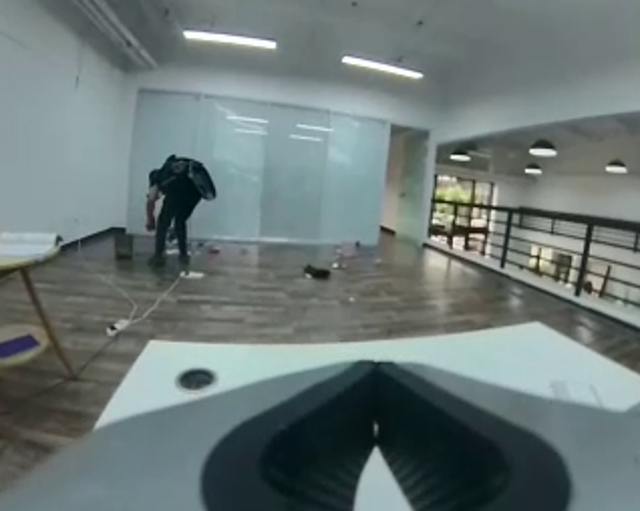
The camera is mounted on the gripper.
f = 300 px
Estimate how far from the lens the spot at (339, 83) is. [metres] Answer in a sentence.
The distance between the lens and the spot at (339, 83) is 4.19 m.
Can you tell how much farther the camera is from the spot at (218, 280) than from the spot at (115, 284) in metres? Answer in a sentence.
The distance from the camera to the spot at (218, 280) minus the distance to the spot at (115, 284) comes out to 0.43 m.
Which is further off, the spot at (254, 369) or the spot at (347, 27)? Answer in a sentence.
Of the spot at (254, 369) and the spot at (347, 27), the more distant from the viewpoint is the spot at (347, 27).
Compute the depth of the spot at (415, 341) in camera coordinates. [metres] Answer in a sentence.
The spot at (415, 341) sits 0.59 m from the camera.
Find the depth of the spot at (608, 115). [metres] Answer in a sentence.
From the lens, the spot at (608, 115) is about 1.94 m away.
Taking depth into account, what's the distance between the spot at (415, 341) and the spot at (347, 27) in metres? Answer in a sentence.
A string stretched from the spot at (415, 341) to the spot at (347, 27) would measure 4.33 m.
How far is it from the spot at (115, 284) over to the spot at (254, 369) in metres? Answer in a sentence.
The real-world distance between the spot at (115, 284) and the spot at (254, 369) is approximately 2.53 m.
